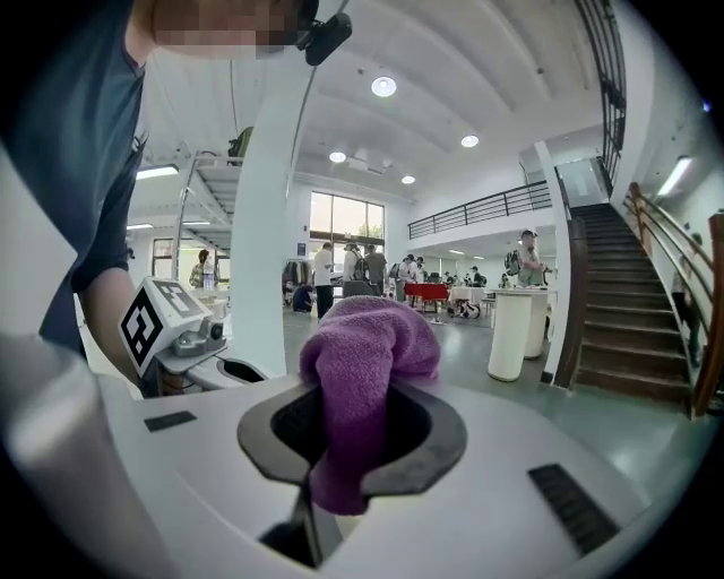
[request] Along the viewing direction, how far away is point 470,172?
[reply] about 495.0 centimetres
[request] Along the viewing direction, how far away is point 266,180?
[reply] about 74.7 centimetres
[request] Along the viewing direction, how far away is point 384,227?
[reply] about 758.2 centimetres
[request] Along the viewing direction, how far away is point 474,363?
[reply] about 145.3 centimetres
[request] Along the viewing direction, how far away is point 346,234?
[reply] about 688.2 centimetres
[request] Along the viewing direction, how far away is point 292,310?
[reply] about 432.7 centimetres
